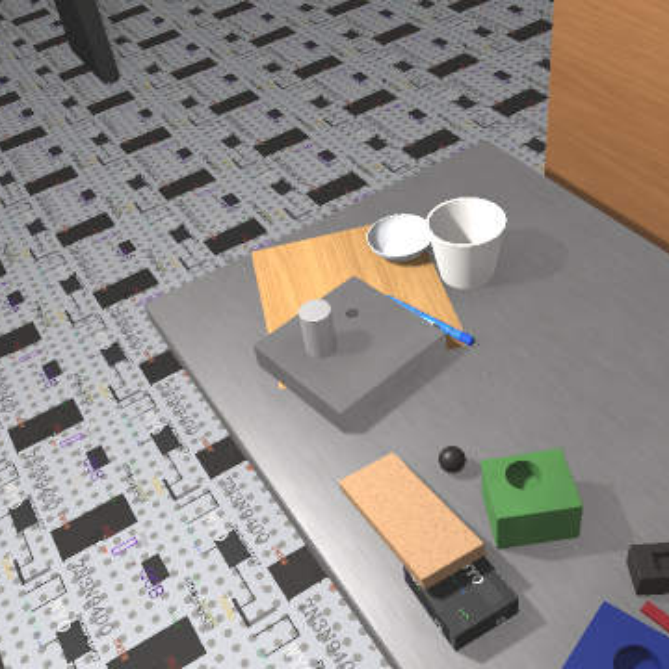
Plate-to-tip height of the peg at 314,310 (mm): 55 mm
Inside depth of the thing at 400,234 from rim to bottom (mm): 23 mm
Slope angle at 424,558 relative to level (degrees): 13 degrees
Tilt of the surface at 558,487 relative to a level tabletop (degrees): 0 degrees
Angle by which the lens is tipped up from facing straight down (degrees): 46 degrees
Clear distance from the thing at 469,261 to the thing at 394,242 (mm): 15 mm
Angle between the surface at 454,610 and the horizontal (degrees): 0 degrees
